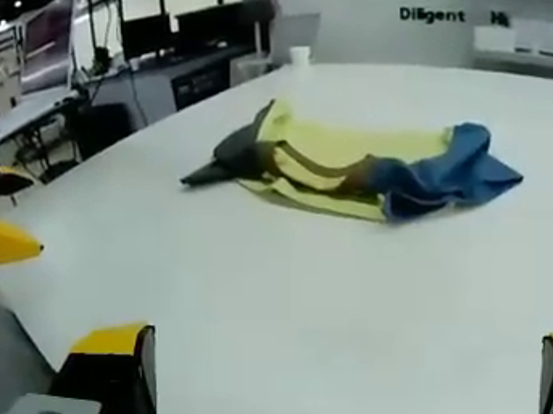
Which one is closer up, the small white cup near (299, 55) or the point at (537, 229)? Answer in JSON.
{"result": "point at (537, 229)"}
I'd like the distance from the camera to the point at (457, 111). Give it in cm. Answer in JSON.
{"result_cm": 55.9}
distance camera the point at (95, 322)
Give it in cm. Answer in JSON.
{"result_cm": 25.3}
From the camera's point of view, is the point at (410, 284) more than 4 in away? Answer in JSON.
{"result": true}
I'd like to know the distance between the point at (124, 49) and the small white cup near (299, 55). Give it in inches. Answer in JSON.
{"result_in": 85.8}
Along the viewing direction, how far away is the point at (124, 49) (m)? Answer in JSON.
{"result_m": 2.491}
